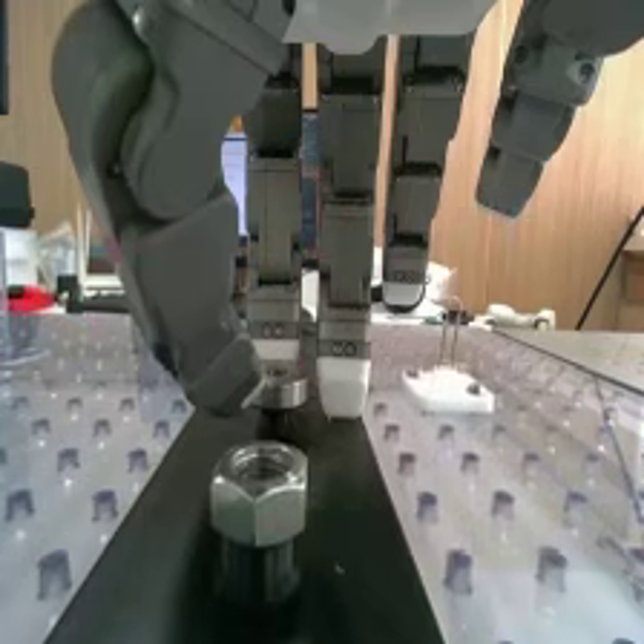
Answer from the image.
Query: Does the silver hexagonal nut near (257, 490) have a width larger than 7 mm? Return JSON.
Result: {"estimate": true}
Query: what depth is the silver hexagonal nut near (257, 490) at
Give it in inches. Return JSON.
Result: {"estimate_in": 2.8}
